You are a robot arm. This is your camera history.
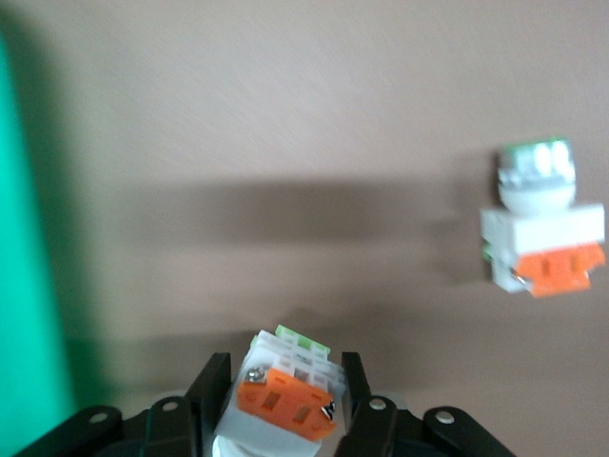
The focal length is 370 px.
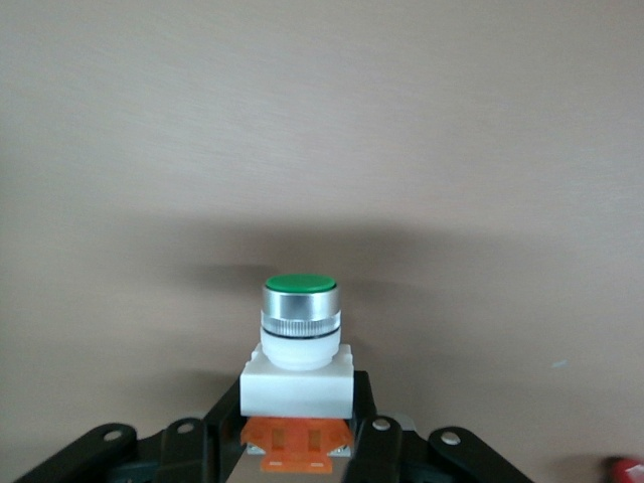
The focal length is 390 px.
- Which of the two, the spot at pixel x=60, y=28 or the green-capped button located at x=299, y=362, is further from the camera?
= spot at pixel x=60, y=28
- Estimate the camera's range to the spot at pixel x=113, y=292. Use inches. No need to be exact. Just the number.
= 6
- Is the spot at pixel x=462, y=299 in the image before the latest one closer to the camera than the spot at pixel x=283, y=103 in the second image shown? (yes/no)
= no
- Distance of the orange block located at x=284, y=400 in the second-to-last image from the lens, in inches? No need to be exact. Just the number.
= 5
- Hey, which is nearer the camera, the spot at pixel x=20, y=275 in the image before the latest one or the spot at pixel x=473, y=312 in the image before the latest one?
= spot at pixel x=20, y=275 in the image before the latest one
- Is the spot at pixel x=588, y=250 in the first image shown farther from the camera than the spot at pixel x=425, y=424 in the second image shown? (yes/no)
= no
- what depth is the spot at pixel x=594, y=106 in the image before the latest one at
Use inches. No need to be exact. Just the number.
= 6
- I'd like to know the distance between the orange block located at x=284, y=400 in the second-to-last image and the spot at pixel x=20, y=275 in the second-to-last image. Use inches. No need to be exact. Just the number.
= 4
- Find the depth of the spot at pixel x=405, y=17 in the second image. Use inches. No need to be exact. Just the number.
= 6
